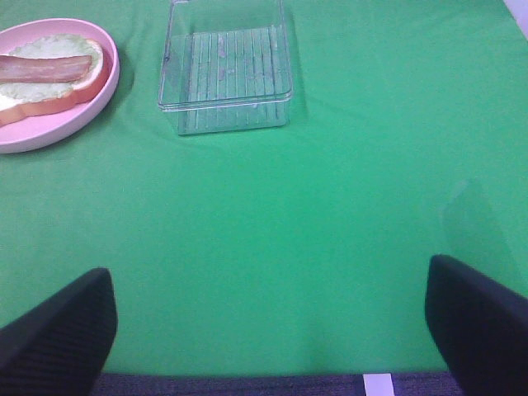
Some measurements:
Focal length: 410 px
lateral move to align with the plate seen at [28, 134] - 24 centimetres to the left
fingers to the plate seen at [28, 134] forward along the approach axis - 34 centimetres
